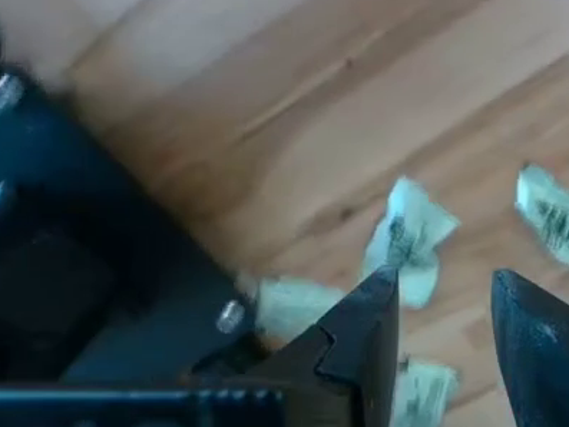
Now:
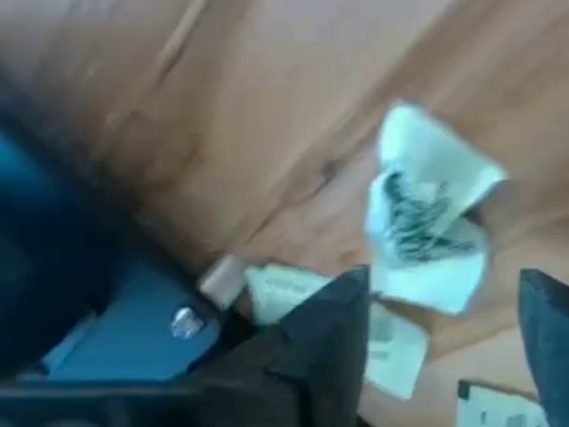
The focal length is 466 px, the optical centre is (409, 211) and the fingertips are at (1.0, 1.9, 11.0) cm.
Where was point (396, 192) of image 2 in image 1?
[395, 231]
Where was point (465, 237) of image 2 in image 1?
[431, 260]
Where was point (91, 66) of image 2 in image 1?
[174, 127]
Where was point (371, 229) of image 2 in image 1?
[374, 254]
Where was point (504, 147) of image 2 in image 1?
[459, 209]
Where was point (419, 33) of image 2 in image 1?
[423, 143]
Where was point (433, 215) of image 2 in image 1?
[416, 246]
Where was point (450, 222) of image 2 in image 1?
[425, 251]
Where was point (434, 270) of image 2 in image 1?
[410, 280]
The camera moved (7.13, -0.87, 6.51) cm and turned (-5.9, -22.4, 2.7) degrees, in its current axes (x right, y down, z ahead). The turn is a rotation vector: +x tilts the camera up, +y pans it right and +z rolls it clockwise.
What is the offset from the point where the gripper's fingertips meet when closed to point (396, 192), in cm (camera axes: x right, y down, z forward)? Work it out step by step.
Same point in image 1: (395, 231)
Lens distortion: small
Without the rotation = (395, 231) rotated by (5.9, 22.4, -2.7) degrees = (585, 178)
Parallax in x = 585 - 396 = 189 px
Pixels from centre = 585 - 409 = 176 px
Depth = (focal length * move right - pixels from centre * move ahead) / parallax = (466 * 7.13 - 176 * 6.51) / 189 = (3322.58 - 1145.76) / 189 = 2176.82 / 189 = 11.5 cm
Right of the camera = (x - centre x) * depth / focal length = (396 - 409) * 11.5 / 466 = -0.3 cm
Down from the camera = (y - centre y) * depth / focal length = (192 - 211) * 11.5 / 466 = -0.5 cm
Offset = (right, down, depth) - fingertips = (-0.3, -0.5, 11.5) - (1.0, 1.9, 11.0) = (-1.3, -2.4, 0.5) cm
Would the fingertips close on that exact spot? no
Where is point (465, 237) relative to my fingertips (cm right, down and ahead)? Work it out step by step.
Same point in image 1: (431, 260)
Lens distortion: small
Without the rotation = (431, 260) rotated by (5.9, 22.4, -2.7) degrees = (628, 208)
Parallax in x = 628 - 465 = 163 px
Pixels from centre = 628 - 409 = 219 px
Depth = (focal length * move right - pixels from centre * move ahead) / parallax = (466 * 7.13 - 219 * 6.51) / 163 = (3322.58 - 1425.69) / 163 = 1896.89 / 163 = 11.6 cm
Right of the camera = (x - centre x) * depth / focal length = (465 - 409) * 11.6 / 466 = 1.4 cm
Down from the camera = (y - centre y) * depth / focal length = (237 - 211) * 11.6 / 466 = 0.6 cm
Offset = (right, down, depth) - fingertips = (1.4, 0.6, 11.6) - (1.0, 1.9, 11.0) = (0.4, -1.3, 0.6) cm
Would the fingertips close on that exact spot? maybe
